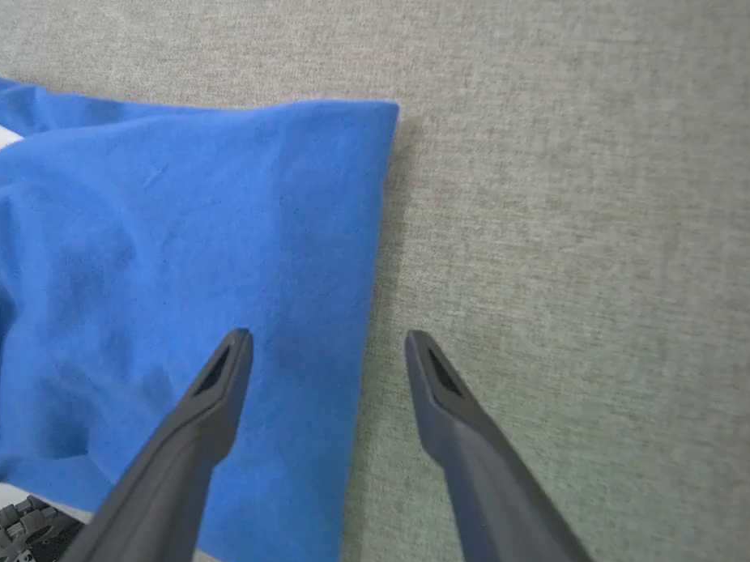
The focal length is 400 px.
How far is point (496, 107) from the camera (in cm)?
12.8
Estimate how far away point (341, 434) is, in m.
0.129
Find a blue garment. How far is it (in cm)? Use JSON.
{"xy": [164, 225], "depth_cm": 13.7}
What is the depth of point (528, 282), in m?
0.121
